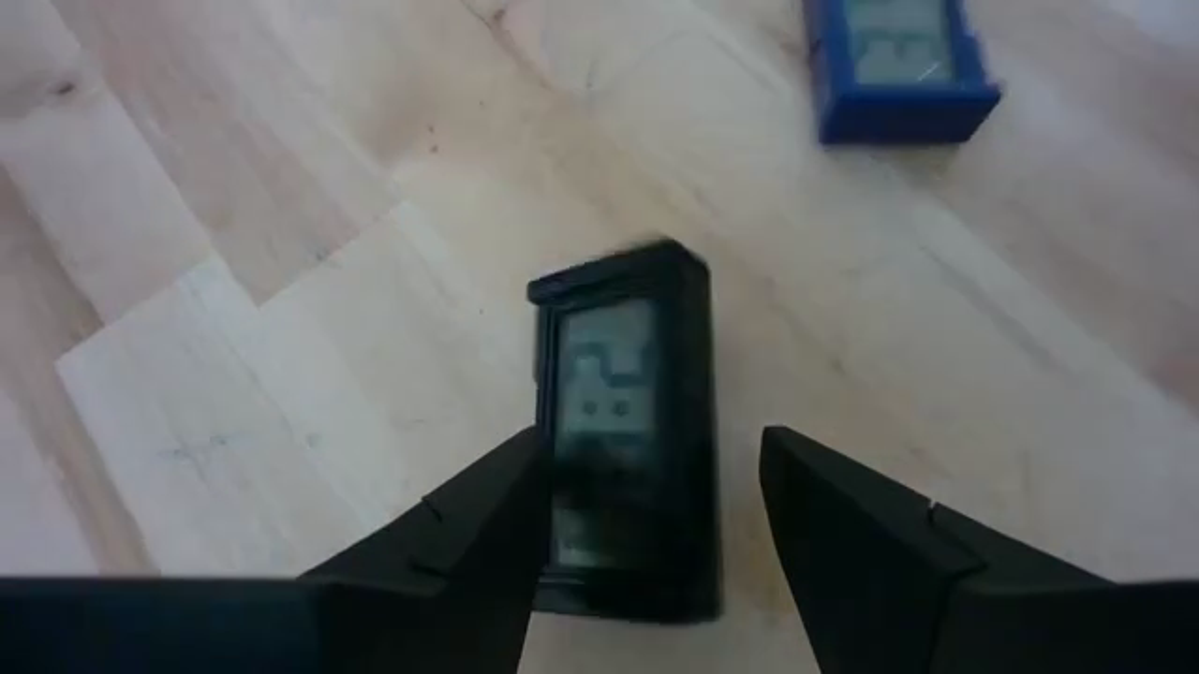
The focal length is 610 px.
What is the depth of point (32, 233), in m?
0.149
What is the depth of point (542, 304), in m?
0.118
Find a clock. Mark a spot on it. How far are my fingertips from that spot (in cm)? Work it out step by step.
Where the fingertips would meet: pixel (661, 449), depth ≈ 11.0 cm
Clock: pixel (905, 92), depth ≈ 12.7 cm
Forward = object depth - fingertip depth = 12.7 - 11.0 = 1.7 cm
Right of the fingertips ≈ 5.3 cm
Down from the fingertips ≈ -7.2 cm
Distance = sqrt(forward^2 + right^2 + down^2) = sqrt(1.7^2 + 5.3^2 + (-7.2)^2) = 9.1 cm
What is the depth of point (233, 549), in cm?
12.1
